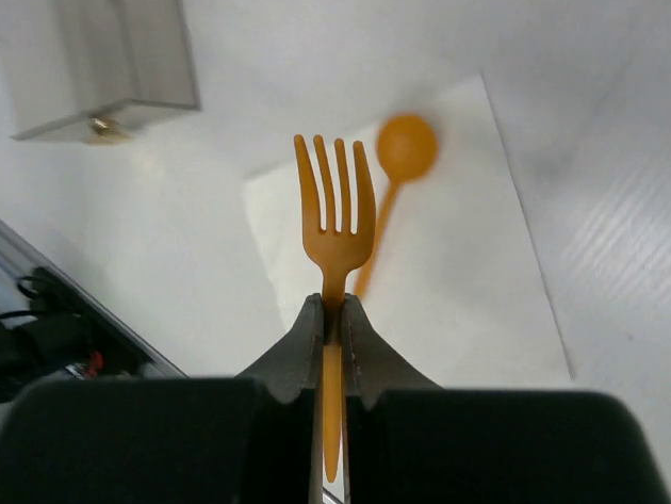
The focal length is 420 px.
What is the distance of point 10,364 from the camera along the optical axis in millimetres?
381

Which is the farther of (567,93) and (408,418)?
(567,93)

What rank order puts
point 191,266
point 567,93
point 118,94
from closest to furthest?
point 567,93 → point 118,94 → point 191,266

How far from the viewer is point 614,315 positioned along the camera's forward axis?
241 mm

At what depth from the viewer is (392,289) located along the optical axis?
0.300m

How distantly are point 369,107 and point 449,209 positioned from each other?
88 millimetres

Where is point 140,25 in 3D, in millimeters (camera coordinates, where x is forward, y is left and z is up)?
(300, 141, 164)

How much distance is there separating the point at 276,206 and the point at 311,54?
113 mm

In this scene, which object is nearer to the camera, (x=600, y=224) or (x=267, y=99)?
(x=600, y=224)

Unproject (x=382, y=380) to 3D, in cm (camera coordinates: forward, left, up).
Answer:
(7.6, -0.9, -2.4)

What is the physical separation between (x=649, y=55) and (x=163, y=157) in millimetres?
357

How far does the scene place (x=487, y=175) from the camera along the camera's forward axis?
0.840ft

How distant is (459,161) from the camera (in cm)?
26.2

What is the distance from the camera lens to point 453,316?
284 millimetres

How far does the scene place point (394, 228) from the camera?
290mm

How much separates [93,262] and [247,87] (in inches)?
11.02

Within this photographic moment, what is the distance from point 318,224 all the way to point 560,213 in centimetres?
17.9

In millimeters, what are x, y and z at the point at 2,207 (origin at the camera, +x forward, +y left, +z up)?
(521, 419, 56)

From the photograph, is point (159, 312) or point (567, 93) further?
point (159, 312)

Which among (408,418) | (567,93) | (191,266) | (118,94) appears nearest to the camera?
(408,418)

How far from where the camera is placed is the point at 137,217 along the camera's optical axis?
41.0cm

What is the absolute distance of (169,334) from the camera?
422 mm

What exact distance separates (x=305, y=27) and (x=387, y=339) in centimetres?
23.1
